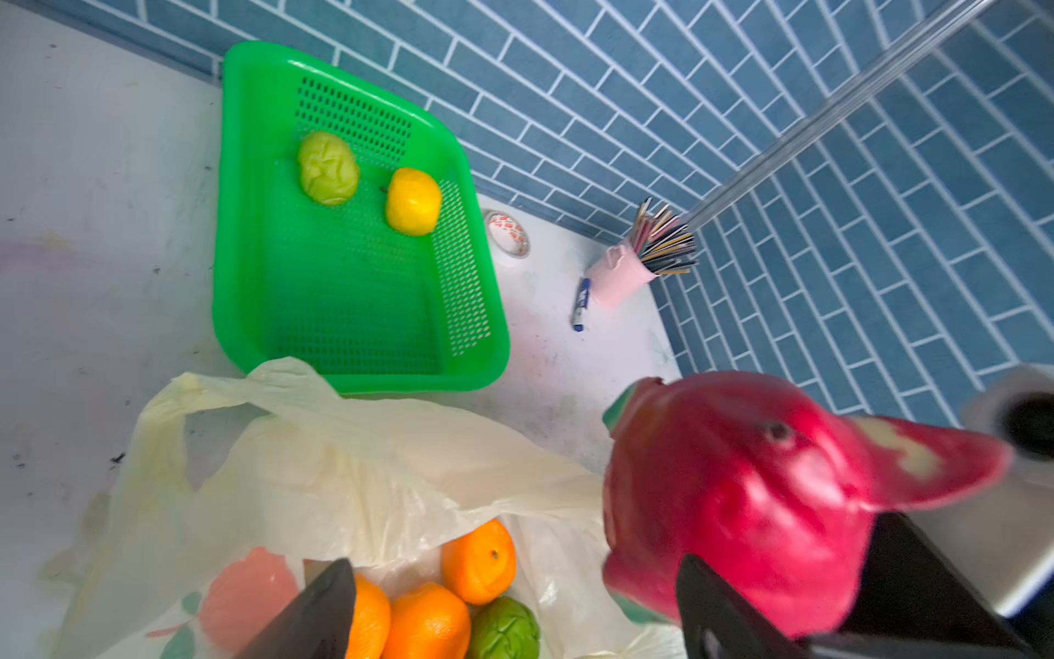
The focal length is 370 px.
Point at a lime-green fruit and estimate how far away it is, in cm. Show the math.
Location: (506, 635)
Endpoints: (472, 627), (538, 627)
Size in the image = 538 − 472 = 66 px
Physical size ≈ 6.2 cm
Depth = focal length × physical size ÷ size in the image = 370 × 6.2 ÷ 66 = 34.8 cm
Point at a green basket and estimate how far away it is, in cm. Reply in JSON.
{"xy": [368, 300], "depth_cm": 44.6}
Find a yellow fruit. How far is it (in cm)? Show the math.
Location: (415, 195)
Endpoints: (387, 197), (439, 208)
Size in the image = √((439 − 387)² + (208 − 197)²) = 53 px
Physical size ≈ 6.5 cm
Depth = focal length × physical size ÷ size in the image = 370 × 6.5 ÷ 53 = 45.4 cm
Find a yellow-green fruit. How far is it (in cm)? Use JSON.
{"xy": [327, 163], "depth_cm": 41.3}
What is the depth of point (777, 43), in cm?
56.5
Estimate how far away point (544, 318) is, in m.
0.625
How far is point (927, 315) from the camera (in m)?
0.567
